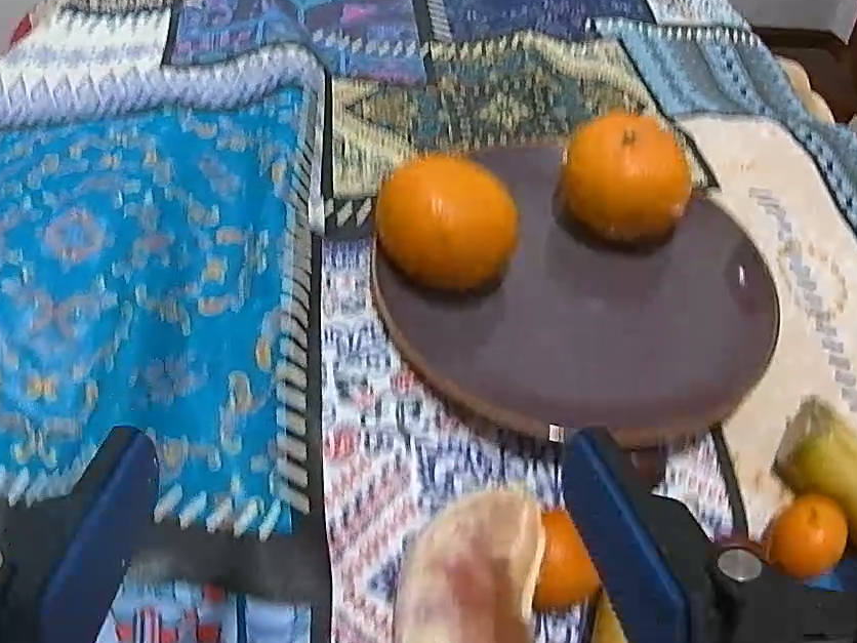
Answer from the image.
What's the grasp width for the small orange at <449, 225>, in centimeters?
6 centimeters.
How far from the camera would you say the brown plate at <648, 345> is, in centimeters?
26 centimeters.
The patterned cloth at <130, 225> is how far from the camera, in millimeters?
287 millimeters.
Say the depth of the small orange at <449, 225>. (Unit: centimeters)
26 centimeters.
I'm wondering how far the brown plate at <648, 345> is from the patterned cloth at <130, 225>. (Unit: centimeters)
25 centimeters.
